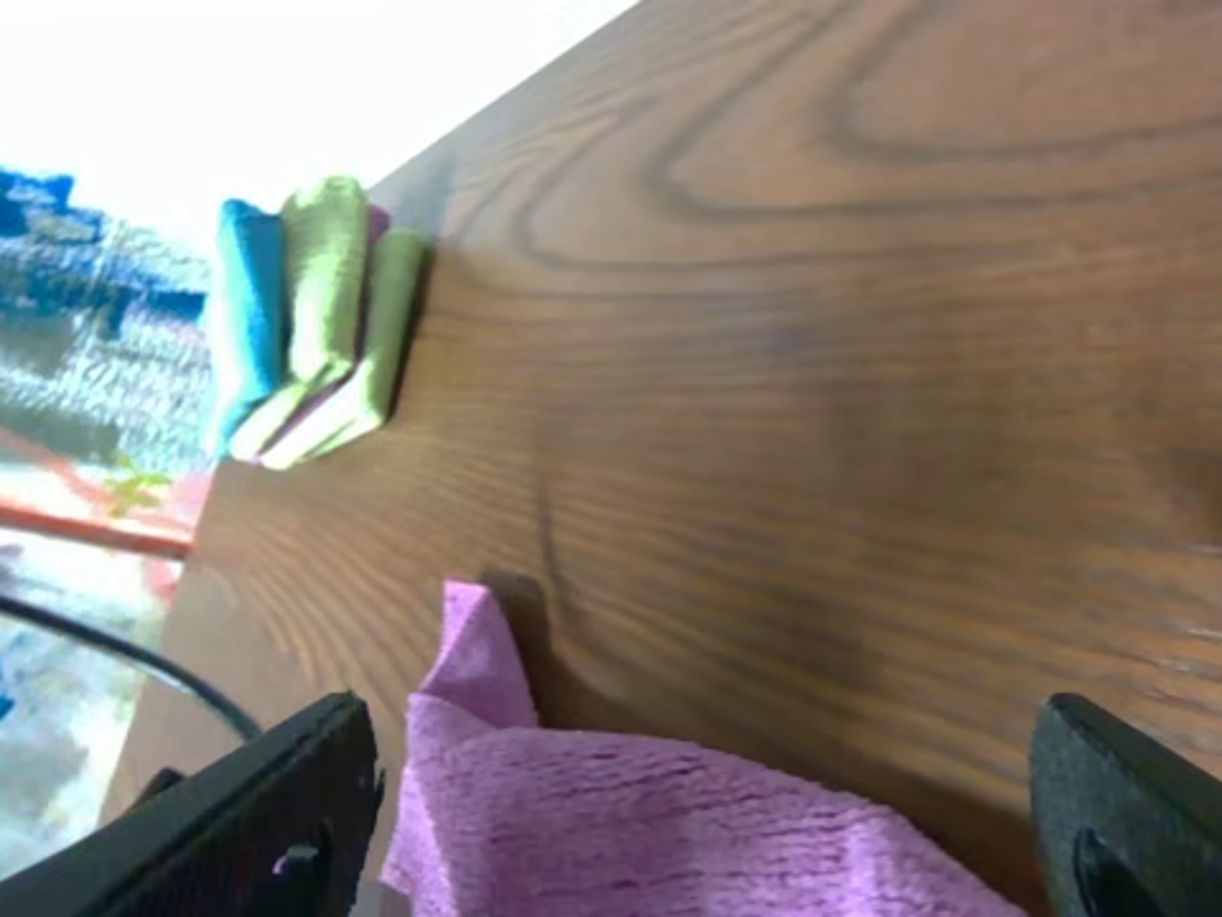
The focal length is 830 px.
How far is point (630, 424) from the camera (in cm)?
27.7
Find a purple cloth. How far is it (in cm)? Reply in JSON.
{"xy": [561, 824], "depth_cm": 19.8}
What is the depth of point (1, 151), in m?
0.931
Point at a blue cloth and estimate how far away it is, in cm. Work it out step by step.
Position in the image: (245, 322)
Edges: (245, 205), (245, 416)
Apparent span = 416 - 205 = 211 px
True span ~ 12.0 cm
Distance from the camera = focal length * true span / apparent span = 830 * 12.0 / 211 = 47.2 cm
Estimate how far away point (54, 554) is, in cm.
98.1
